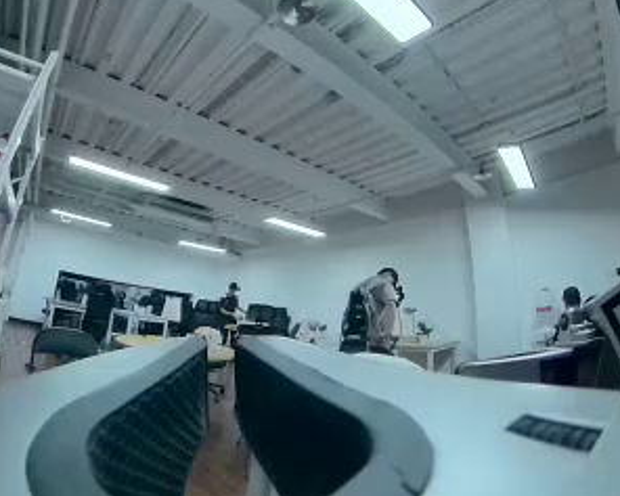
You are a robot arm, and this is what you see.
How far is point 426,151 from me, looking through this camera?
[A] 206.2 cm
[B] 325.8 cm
B
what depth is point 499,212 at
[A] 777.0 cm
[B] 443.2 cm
B
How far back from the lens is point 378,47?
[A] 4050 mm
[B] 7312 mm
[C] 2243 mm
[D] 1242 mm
C
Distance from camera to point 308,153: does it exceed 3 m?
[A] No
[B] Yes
B
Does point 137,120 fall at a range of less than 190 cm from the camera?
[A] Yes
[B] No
B
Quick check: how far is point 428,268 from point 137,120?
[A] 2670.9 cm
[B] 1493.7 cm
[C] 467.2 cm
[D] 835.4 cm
C
